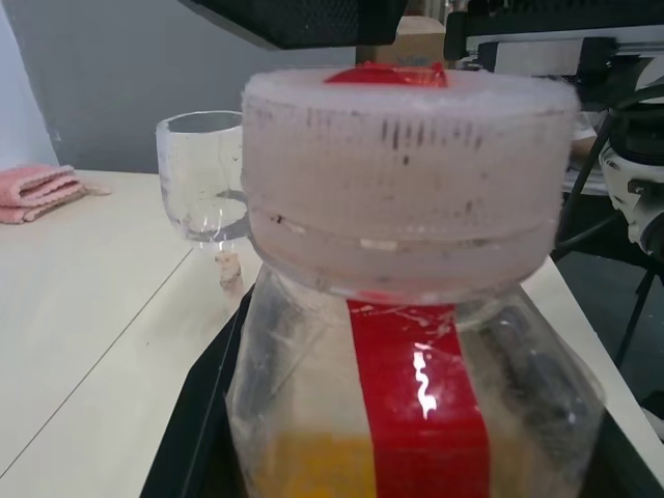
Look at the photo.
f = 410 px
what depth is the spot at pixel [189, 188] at About 0.246 metres.
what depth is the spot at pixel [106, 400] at About 0.280 metres.
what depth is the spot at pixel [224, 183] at About 0.257 metres.
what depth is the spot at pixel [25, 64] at About 0.693 metres.
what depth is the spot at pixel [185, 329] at About 0.346 metres.
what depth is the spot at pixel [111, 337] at About 0.336 metres.
